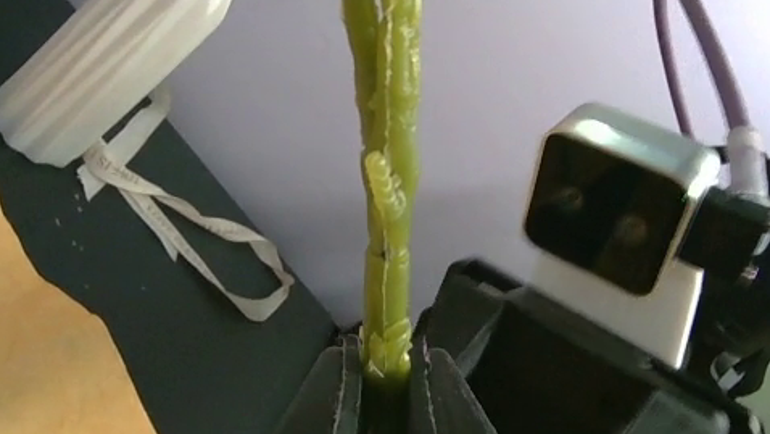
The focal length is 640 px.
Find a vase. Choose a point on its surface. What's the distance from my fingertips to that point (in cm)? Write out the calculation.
Where the fingertips would meet: pixel (387, 381), depth ≈ 9.6 cm
Vase: pixel (157, 12), depth ≈ 46.1 cm
Ahead = object depth - fingertip depth = 46.1 - 9.6 = 36.5 cm
Right of the fingertips ≈ -16.6 cm
Down from the fingertips ≈ -14.3 cm
Straight-line distance = √(ahead² + right² + down²) = √(36.5² + (-16.6)² + (-14.3)²) = 42.6 cm
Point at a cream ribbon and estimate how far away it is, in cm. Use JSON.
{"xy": [107, 158], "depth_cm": 55.7}
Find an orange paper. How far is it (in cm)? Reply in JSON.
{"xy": [10, 433], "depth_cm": 34.6}
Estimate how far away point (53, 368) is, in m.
0.385
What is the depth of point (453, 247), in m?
0.793
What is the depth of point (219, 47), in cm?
77.1
